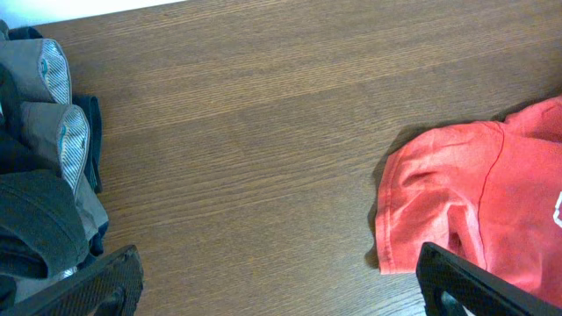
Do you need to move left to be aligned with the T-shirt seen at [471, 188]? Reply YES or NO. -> NO
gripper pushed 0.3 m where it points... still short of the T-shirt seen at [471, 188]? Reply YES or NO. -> NO
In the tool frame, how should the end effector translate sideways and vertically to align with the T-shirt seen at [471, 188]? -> 0.212 m right, 0.097 m down
